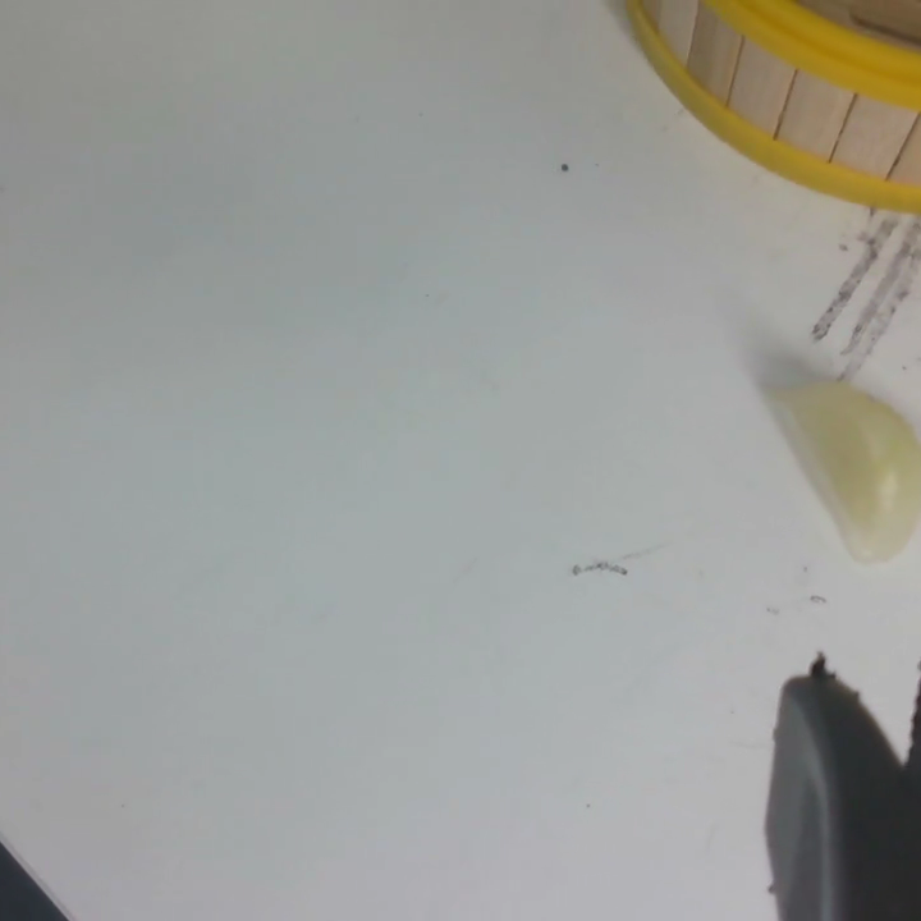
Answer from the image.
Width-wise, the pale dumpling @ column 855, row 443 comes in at three centimetres.
